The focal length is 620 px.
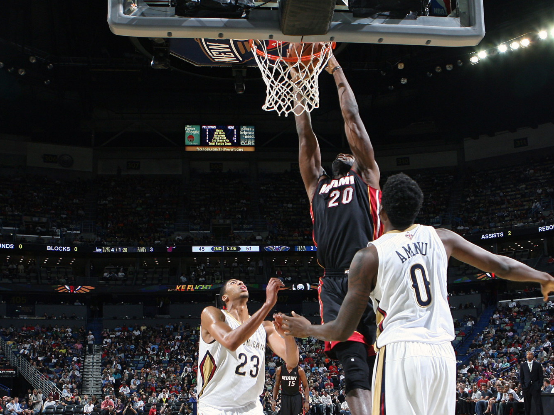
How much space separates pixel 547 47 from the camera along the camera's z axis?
91.1ft

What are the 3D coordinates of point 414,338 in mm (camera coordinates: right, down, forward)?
(718, 683, 3223)

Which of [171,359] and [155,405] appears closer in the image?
[155,405]

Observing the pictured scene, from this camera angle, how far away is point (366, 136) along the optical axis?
5001 millimetres

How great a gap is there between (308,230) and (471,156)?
10618mm

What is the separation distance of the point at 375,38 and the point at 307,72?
1.16 meters

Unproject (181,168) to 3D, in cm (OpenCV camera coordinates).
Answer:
(-572, -234, 3778)

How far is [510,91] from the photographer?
32.3 m

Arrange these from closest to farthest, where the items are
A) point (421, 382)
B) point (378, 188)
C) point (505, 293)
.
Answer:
point (421, 382) → point (378, 188) → point (505, 293)

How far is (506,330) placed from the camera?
27076 mm

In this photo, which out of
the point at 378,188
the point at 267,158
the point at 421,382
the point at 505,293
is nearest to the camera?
the point at 421,382

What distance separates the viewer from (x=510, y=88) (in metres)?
32.1

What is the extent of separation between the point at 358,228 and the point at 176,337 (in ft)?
88.3

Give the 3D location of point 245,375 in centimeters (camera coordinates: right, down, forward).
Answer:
(-28, 150, 557)

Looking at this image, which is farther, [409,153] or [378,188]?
[409,153]

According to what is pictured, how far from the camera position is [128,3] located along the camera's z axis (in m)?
4.70

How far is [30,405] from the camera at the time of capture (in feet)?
69.8

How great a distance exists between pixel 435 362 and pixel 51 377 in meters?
25.6

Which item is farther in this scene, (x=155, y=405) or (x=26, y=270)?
(x=26, y=270)

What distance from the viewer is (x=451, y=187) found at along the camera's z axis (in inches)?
1414

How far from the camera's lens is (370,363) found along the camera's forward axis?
14.5 feet

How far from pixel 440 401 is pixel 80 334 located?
29396 millimetres

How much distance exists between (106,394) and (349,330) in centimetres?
2147
